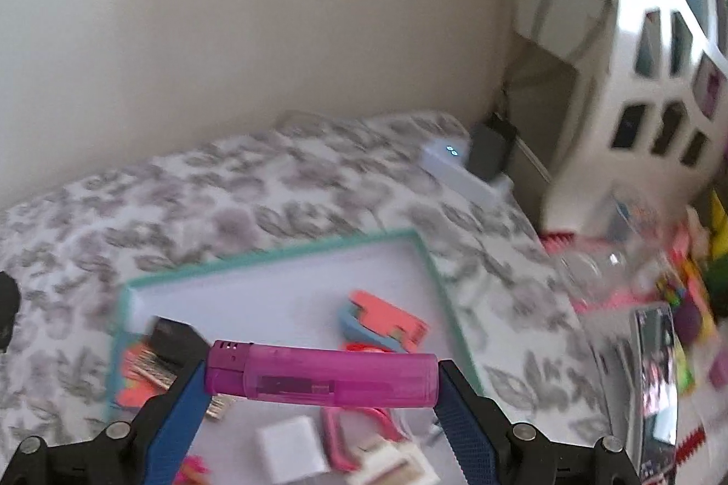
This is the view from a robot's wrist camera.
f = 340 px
Q: Depth estimate for the translucent magenta lighter located at (x=323, y=375), please.
[A] 5 cm [B] 23 cm [C] 11 cm
A: C
Q: Is the shallow white tray located at (x=443, y=301) farther from the camera than the white framed tile located at (x=391, y=482), or is it the other way around?
[A] the white framed tile [B] the shallow white tray
A: B
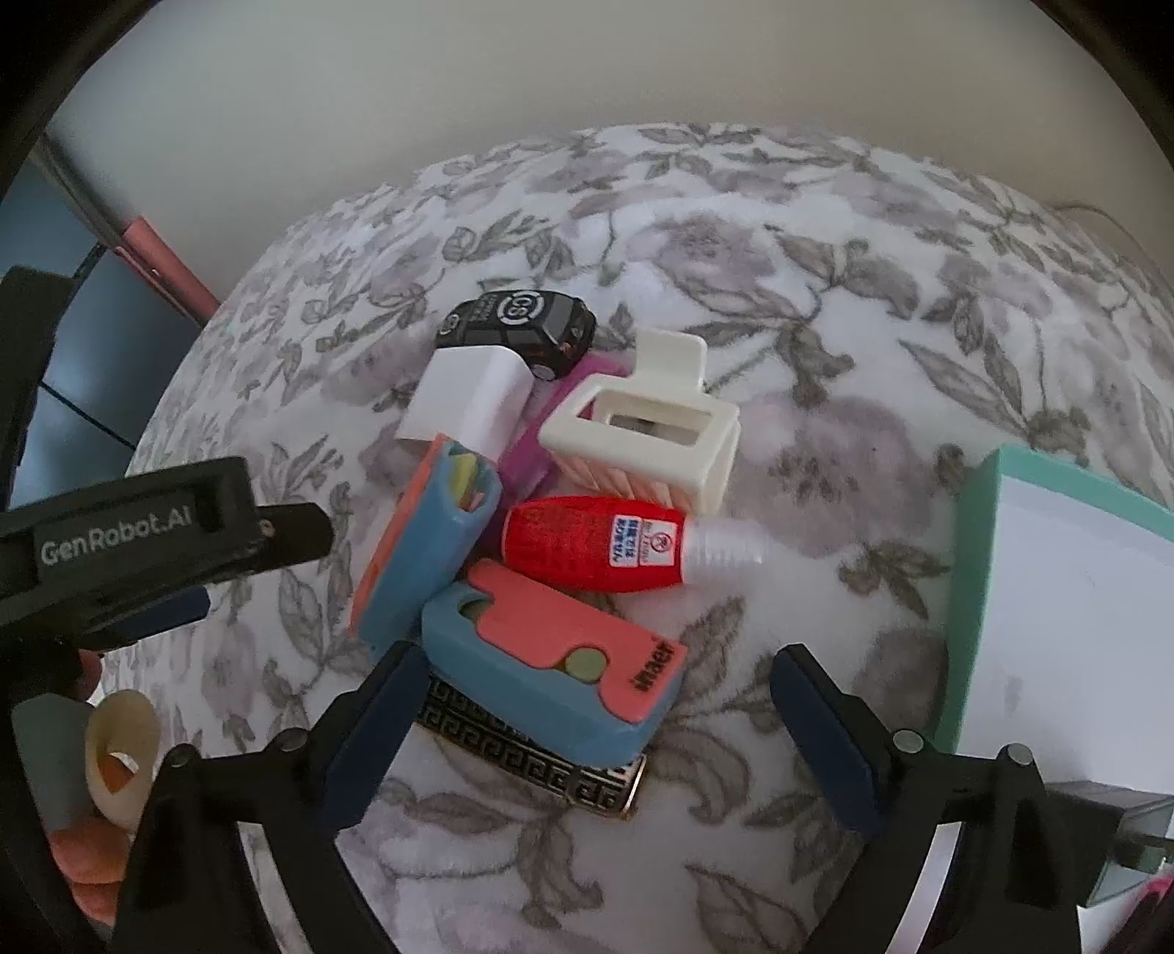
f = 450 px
Q: Depth estimate for the black toy car located at (x=517, y=326), please.
[A] 16 cm [B] 43 cm [C] 26 cm
A: A
Q: Is the coral-blue case located at (x=557, y=674) farther from the camera than the red bottle located at (x=602, y=543), or is it the other way around?
[A] the red bottle [B] the coral-blue case
A: A
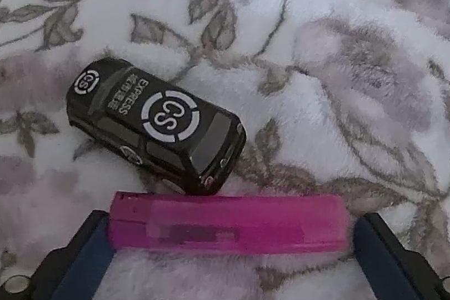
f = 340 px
Q: Depth estimate for the black toy car located at (x=156, y=123), please.
[A] 65 cm [B] 36 cm [C] 19 cm [D] 11 cm
A: D
Q: Is the pink lighter located at (x=226, y=223) farther from the camera than the floral blanket located at (x=420, y=73), or is it the other way around?
[A] the pink lighter [B] the floral blanket
A: B
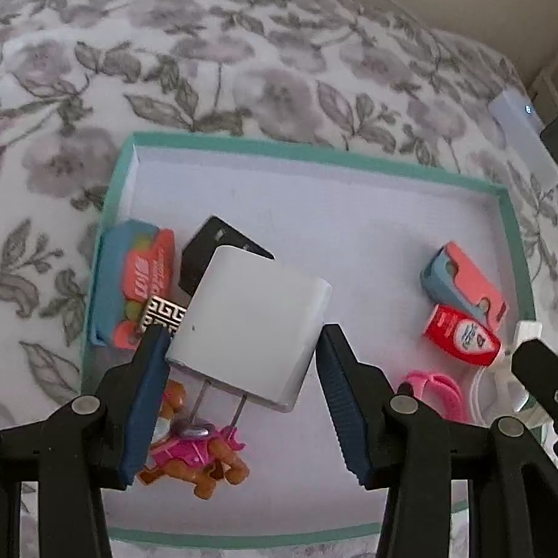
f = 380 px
Q: Depth estimate for the white plug adapter located at (x=254, y=325), please.
[A] 6 cm [B] 11 cm [C] 3 cm [D] 19 cm
A: B
Q: Is the red bottle located at (x=463, y=335) farther from the camera than the toy dog located at (x=199, y=454), or is it the other way around?
[A] the toy dog [B] the red bottle
A: B
